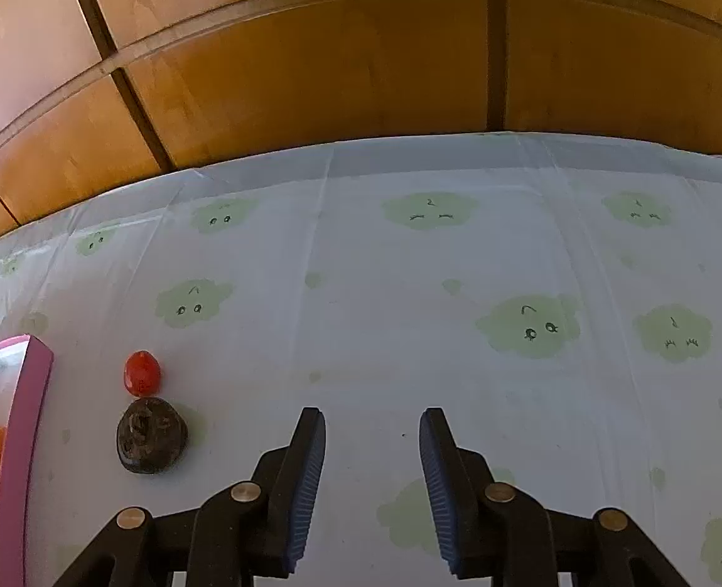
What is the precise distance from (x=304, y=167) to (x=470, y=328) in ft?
0.723

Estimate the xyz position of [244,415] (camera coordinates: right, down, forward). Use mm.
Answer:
(-68, 70, 209)

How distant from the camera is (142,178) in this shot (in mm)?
427

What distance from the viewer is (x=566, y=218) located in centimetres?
26.2

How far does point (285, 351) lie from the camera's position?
0.231 metres

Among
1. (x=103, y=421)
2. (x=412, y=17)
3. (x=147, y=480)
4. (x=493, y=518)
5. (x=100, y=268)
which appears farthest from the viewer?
(x=100, y=268)

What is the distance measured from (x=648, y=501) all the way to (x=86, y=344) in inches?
16.00

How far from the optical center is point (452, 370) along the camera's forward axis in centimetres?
20.7

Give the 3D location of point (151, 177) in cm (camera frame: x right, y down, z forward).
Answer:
(-26.9, -15.2, 42.9)

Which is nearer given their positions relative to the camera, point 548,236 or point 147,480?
point 147,480

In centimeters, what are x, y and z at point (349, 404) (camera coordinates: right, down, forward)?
(-0.7, 6.0, 20.4)

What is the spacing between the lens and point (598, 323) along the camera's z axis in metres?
0.206

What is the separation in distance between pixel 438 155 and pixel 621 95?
0.720ft

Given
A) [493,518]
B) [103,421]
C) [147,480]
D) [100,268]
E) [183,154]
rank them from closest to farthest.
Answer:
[493,518] < [147,480] < [103,421] < [100,268] < [183,154]

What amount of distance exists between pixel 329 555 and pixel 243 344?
5.50 inches

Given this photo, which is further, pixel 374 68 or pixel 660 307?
pixel 374 68

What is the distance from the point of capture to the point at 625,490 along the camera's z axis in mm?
145

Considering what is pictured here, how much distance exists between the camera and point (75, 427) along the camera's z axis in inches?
8.51

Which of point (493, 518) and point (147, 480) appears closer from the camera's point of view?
point (493, 518)

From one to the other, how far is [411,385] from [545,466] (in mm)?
85

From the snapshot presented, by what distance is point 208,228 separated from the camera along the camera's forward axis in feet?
1.040

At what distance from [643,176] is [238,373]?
385mm

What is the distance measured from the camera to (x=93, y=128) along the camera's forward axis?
362 mm
